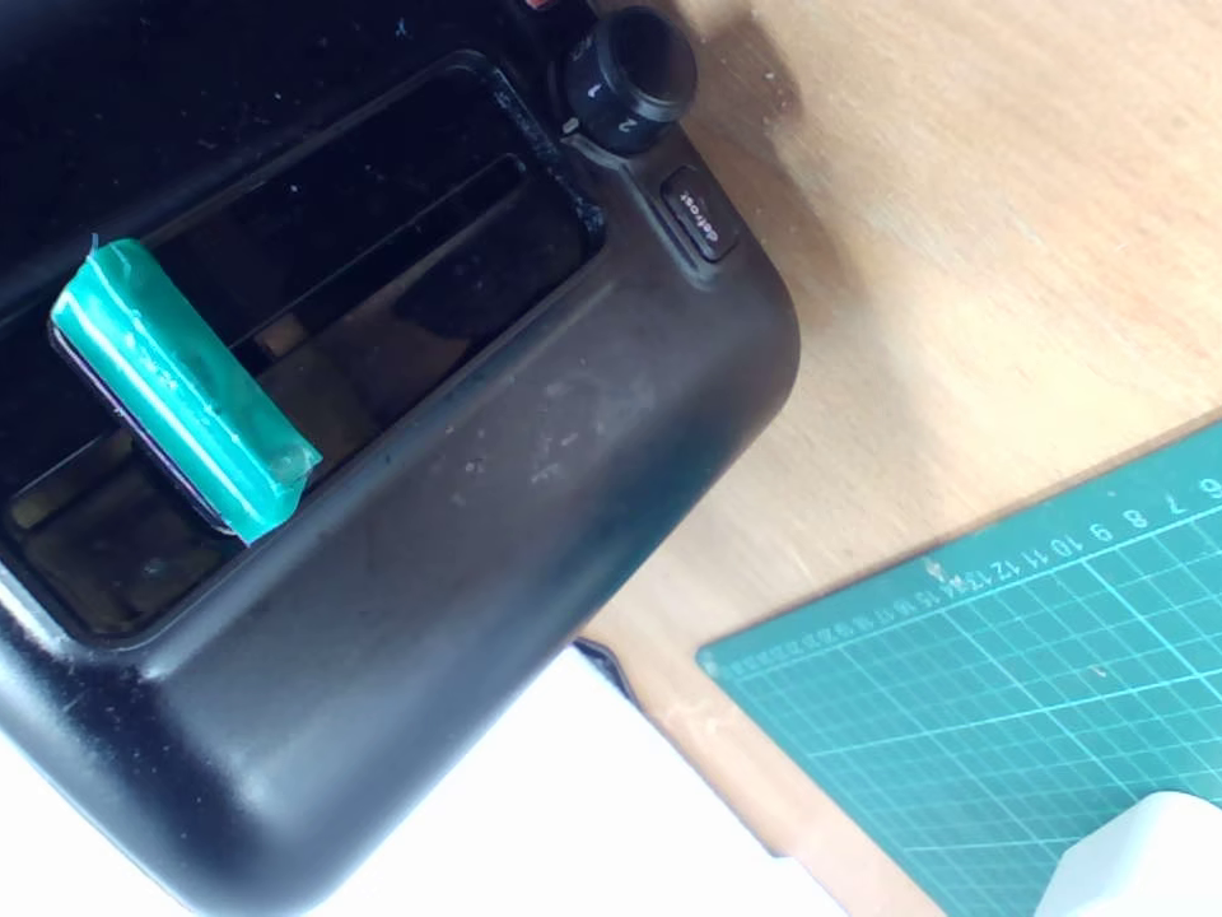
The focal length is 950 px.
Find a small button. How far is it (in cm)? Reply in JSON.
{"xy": [696, 201], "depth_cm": 22.2}
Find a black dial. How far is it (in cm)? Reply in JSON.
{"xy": [629, 71], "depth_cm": 19.7}
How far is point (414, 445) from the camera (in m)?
0.184
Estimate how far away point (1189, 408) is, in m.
0.199
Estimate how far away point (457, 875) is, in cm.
44.2
